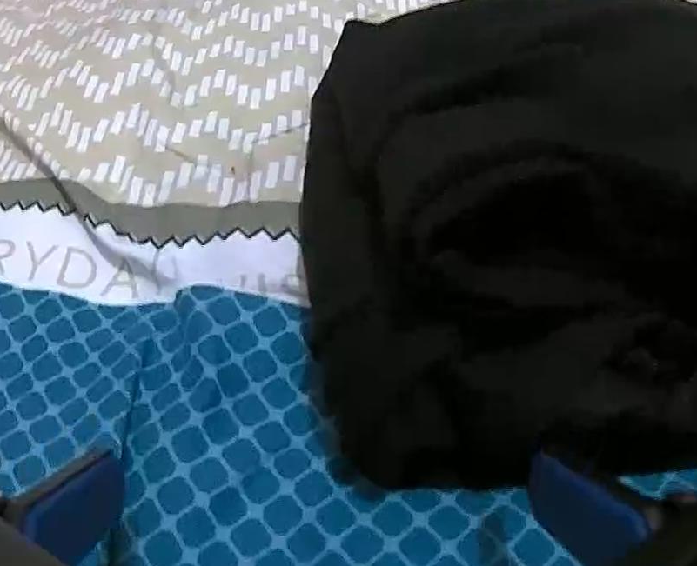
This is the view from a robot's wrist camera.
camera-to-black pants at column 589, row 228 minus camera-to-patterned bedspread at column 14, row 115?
-13.9 cm
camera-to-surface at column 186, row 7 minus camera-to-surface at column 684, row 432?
19.0 cm
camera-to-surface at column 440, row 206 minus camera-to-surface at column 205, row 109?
-14.8 cm
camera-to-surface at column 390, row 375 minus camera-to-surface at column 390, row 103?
-5.0 cm
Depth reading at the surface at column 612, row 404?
15.2 cm
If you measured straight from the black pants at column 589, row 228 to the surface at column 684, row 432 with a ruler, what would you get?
6.9 cm
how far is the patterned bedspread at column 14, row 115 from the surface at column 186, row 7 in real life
12.6 cm
